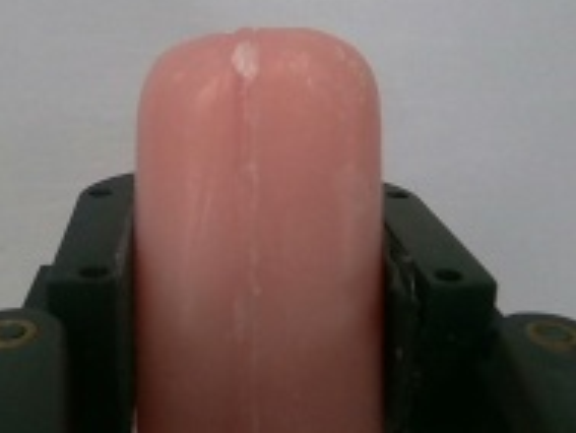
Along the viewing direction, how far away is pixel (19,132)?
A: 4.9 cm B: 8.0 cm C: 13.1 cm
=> C: 13.1 cm
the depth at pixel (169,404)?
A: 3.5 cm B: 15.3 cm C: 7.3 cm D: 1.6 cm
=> C: 7.3 cm
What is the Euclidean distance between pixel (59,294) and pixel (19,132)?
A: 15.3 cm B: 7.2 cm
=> B: 7.2 cm
